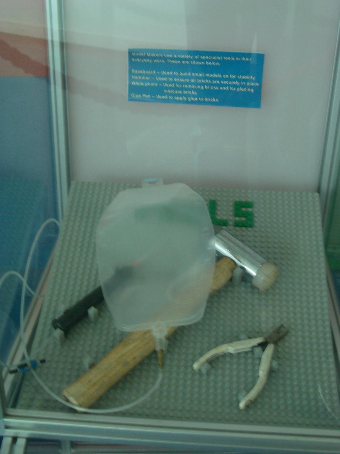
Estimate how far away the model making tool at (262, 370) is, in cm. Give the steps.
Edge pixels: (192, 367), (288, 329)
True span across the view: about 11.0 cm
Span in the image = sqrt((288 - 192)^2 + (367 - 329)^2) = 103 px
Focal length: about 640 px
Distance from the camera = focal length * true span / span in the image = 640 * 11.0 / 103 = 68.3 cm
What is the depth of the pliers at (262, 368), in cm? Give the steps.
Edge pixels: (193, 367), (288, 329)
True span across the view: about 11.0 cm
Span in the image = sqrt((288 - 193)^2 + (367 - 329)^2) = 102 px
Distance from the camera = focal length * true span / span in the image = 640 * 11.0 / 102 = 69.0 cm
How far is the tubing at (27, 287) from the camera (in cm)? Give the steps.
Edge pixels: (34, 237), (149, 397)
True span across the view: about 22.0 cm
Span in the image = sqrt((149 - 34)^2 + (397 - 237)^2) = 197 px
Distance from the camera = focal length * true span / span in the image = 640 * 22.0 / 197 = 71.5 cm
